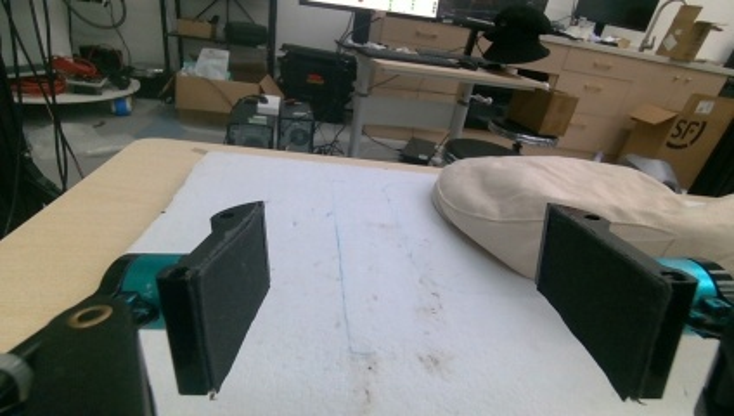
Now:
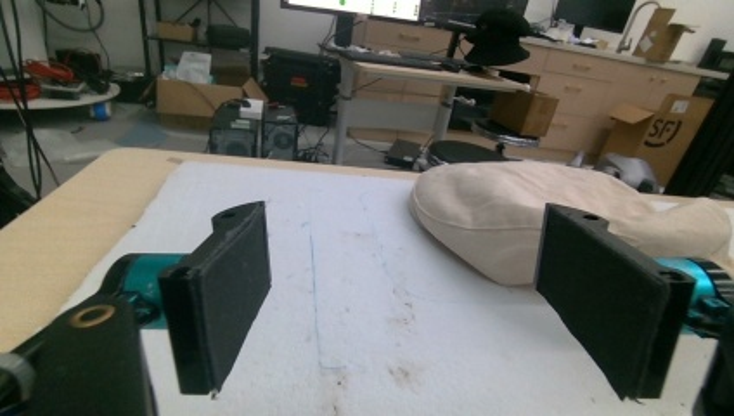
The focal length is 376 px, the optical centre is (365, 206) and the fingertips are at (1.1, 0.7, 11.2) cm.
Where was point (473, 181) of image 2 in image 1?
[499, 173]
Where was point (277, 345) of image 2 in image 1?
[307, 330]
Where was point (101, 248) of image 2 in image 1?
[133, 233]
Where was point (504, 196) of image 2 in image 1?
[533, 189]
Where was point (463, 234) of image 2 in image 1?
[489, 226]
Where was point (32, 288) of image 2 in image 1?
[69, 268]
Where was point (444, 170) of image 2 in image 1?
[468, 163]
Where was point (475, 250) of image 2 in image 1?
[501, 242]
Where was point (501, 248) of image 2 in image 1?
[529, 240]
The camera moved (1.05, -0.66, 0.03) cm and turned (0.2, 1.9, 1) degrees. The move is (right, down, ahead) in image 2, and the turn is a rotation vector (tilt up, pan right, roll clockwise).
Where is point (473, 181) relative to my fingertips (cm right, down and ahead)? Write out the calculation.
In image 1: (499, 173)
Lens distortion: small, but the shift is too small to rely on once the turn is undone
Depth ≈ 31.5 cm
Right of the camera = (x - centre x) · depth / focal length = (473 - 365) · 31.5 / 376 = 9.0 cm
Down from the camera = (y - centre y) · depth / focal length = (181 - 206) · 31.5 / 376 = -2.1 cm
Offset = (right, down, depth) - fingertips = (9.0, -2.1, 31.5) - (1.1, 0.7, 11.2) = (7.9, -2.8, 20.3) cm
Between the fingers? no
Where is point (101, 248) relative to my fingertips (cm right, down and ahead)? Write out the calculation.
In image 1: (133, 233)
Lens distortion: small, but the shift is too small to rely on once the turn is undone
Depth ≈ 26.3 cm
Right of the camera ≈ -18.7 cm
Down from the camera ≈ 3.0 cm
Offset = (right, down, depth) - fingertips = (-18.7, 3.0, 26.3) - (1.1, 0.7, 11.2) = (-19.8, 2.3, 15.1) cm
Between the fingers? no
